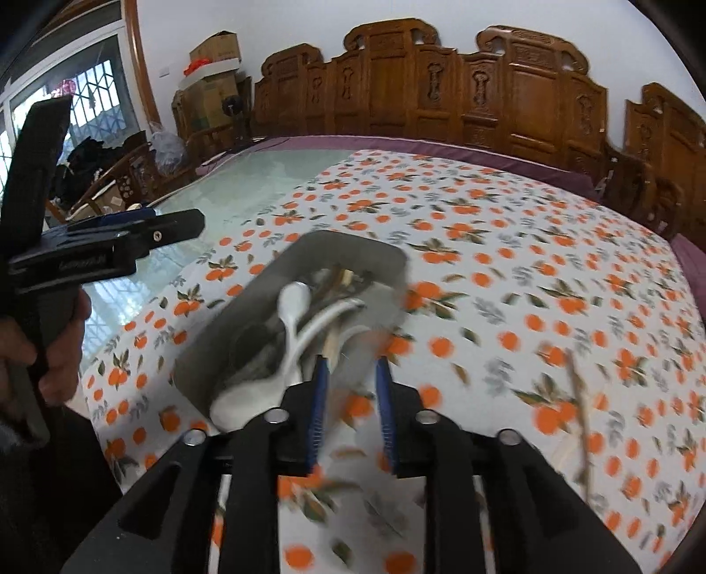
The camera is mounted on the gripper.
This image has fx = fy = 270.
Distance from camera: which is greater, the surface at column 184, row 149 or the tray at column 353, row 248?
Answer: the surface at column 184, row 149
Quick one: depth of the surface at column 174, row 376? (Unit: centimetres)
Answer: 17.1 centimetres
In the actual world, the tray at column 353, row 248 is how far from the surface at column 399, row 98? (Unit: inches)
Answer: 47.9 inches
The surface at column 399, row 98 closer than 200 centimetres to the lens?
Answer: yes
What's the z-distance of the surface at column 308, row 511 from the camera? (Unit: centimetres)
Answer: 14.5 centimetres
